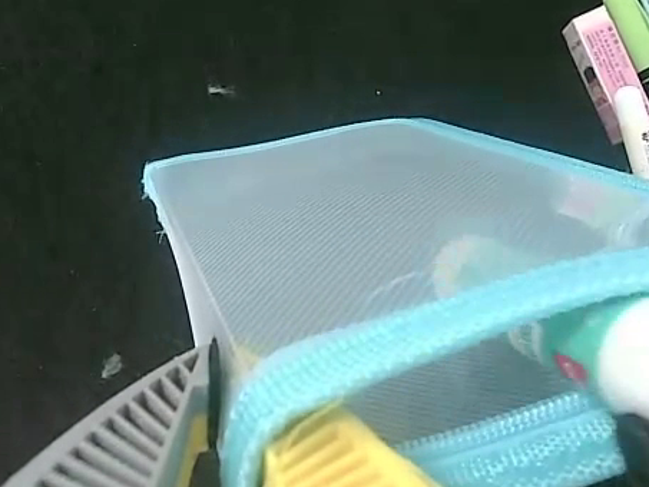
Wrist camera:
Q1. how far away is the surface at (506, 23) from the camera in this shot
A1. It's 31.7 cm away.

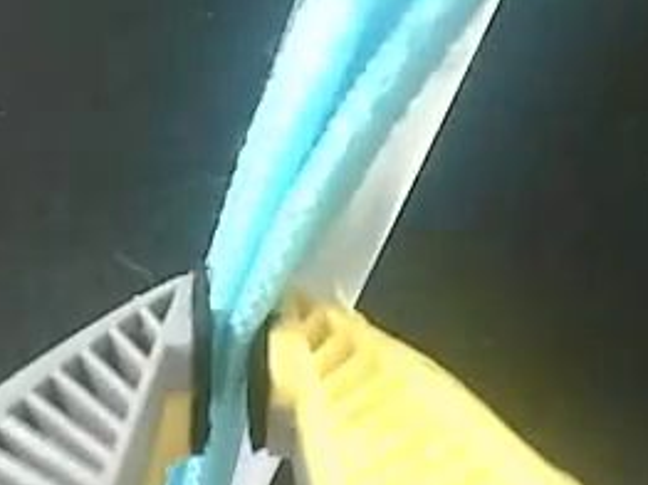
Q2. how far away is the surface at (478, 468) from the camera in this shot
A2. It's 10.5 cm away.

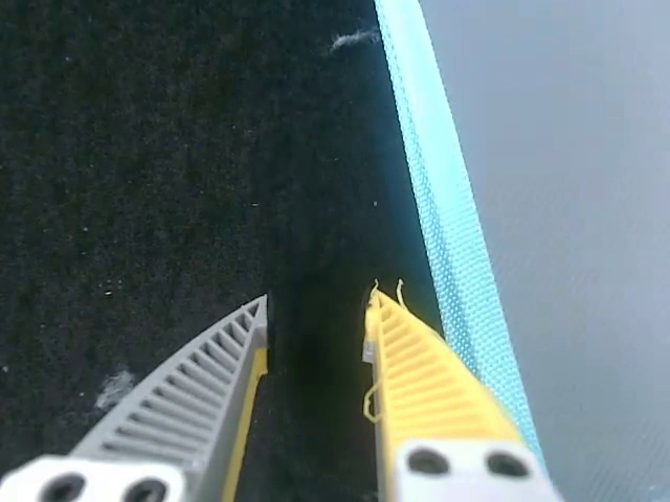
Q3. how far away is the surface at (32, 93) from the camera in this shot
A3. It's 14.9 cm away.

